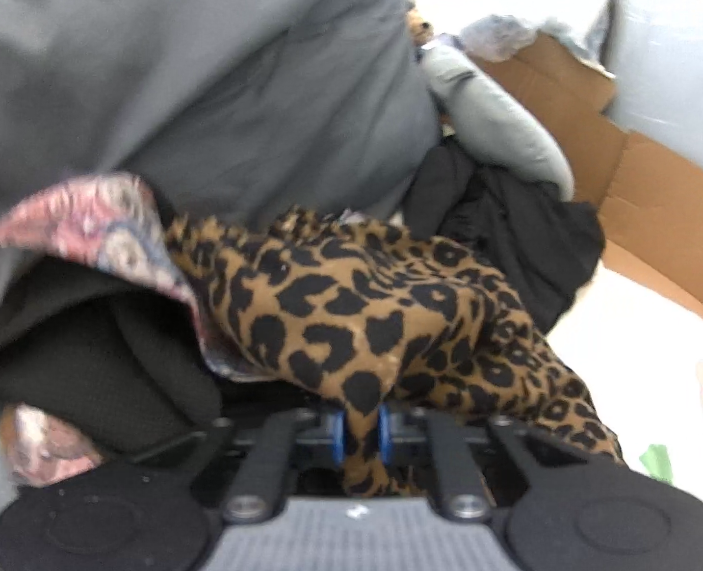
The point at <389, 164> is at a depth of 14.6in.
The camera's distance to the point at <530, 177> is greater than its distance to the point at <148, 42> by 8.9in.
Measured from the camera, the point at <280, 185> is 12.5in away.
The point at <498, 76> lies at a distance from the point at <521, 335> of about 21.2in.
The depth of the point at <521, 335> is 8.8in.
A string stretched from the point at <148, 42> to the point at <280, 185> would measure 6.7in.
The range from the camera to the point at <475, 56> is 20.4in.
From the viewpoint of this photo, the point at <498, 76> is 21.7in away.
